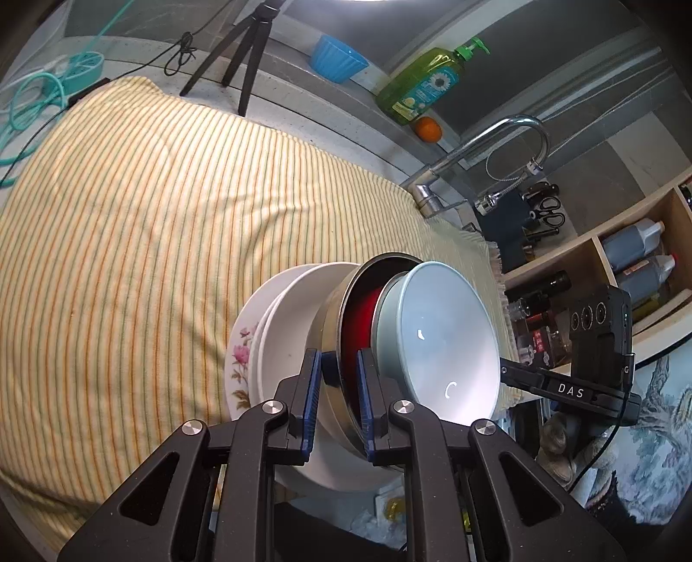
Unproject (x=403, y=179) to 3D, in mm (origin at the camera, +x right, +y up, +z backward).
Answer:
(145, 250, -569)

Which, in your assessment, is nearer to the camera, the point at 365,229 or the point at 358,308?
the point at 358,308

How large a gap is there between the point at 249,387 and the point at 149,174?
200mm

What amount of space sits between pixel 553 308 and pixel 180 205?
90.5 centimetres

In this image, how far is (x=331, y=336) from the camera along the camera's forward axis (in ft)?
0.398

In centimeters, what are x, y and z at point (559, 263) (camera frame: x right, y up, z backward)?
(57.1, 6.0, -51.8)

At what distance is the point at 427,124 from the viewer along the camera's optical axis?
50.6 centimetres

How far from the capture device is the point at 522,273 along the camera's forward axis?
1.867 ft

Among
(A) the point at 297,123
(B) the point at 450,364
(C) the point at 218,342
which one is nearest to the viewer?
(B) the point at 450,364

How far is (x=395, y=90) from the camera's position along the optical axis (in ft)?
1.395

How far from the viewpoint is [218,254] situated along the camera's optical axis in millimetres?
195

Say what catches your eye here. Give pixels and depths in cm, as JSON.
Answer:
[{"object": "metal bowl", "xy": [335, 320], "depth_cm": 12.3}, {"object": "striped cloth", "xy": [130, 216], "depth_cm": 15.6}]

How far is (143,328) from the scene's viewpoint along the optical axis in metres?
0.142

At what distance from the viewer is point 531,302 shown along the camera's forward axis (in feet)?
2.012

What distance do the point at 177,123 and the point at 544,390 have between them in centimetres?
40.9

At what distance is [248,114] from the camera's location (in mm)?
335

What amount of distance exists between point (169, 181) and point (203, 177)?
0.034m

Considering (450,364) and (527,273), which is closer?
(450,364)
